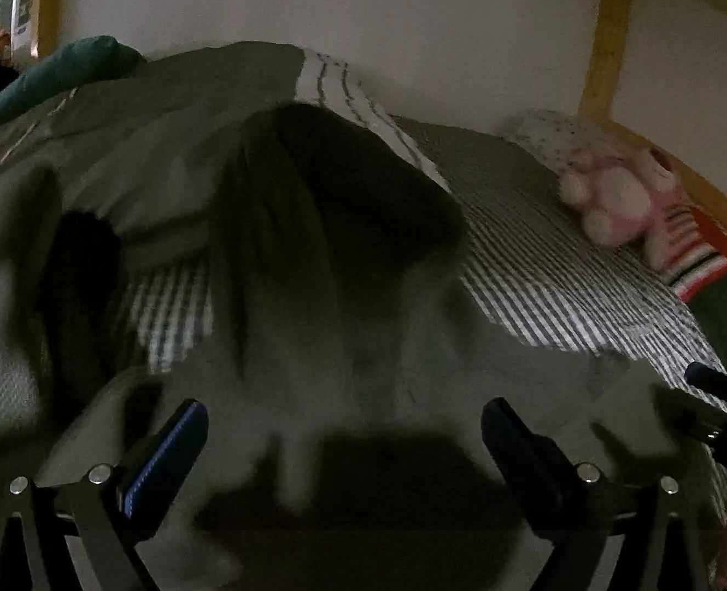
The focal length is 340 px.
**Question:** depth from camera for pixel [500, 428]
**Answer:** 9.6cm

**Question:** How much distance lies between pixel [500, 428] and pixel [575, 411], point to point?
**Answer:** 17.2cm

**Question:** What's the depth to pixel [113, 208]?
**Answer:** 25.1cm

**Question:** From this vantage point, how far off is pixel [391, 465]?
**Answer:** 17.5cm

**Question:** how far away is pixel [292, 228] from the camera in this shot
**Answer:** 26.4cm

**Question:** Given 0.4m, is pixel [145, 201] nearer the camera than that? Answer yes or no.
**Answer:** yes

